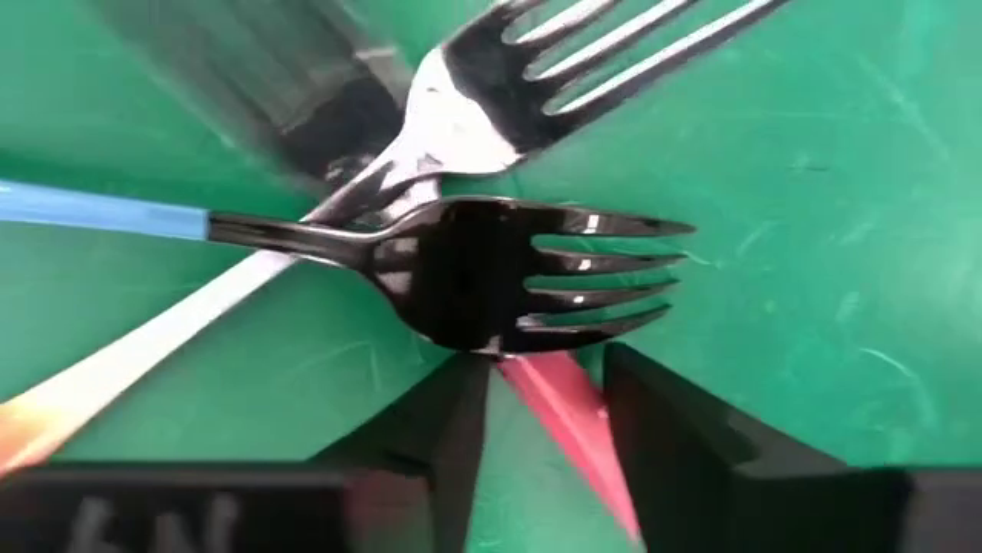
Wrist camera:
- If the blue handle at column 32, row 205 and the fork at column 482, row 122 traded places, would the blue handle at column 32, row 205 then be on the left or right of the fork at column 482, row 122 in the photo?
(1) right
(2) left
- (1)
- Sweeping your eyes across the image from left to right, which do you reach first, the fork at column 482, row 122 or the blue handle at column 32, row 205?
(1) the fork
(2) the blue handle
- (2)
